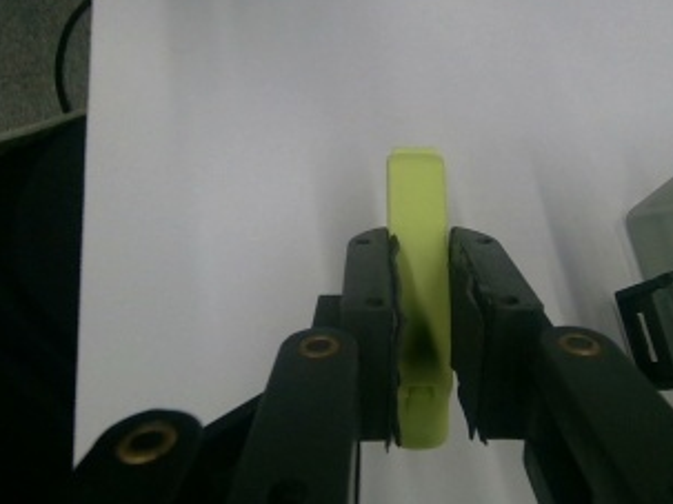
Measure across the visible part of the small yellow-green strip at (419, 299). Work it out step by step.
Real size ~ 5.4 cm
Opposite edges: (415, 149), (423, 446)
Size in the image = sqrt((423 - 415)**2 + (446 - 149)**2) = 297 px
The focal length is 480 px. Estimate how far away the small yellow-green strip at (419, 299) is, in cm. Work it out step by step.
Distance from the camera = focal length * real size / size in the image = 480 * 5.4 / 297 = 8.7 cm
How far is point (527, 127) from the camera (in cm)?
15.4
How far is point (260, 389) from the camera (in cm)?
12.7
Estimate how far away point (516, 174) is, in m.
0.149
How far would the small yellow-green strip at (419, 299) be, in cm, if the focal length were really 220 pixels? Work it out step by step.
Distance from the camera = focal length * real size / size in the image = 220 * 5.4 / 297 = 4.0 cm
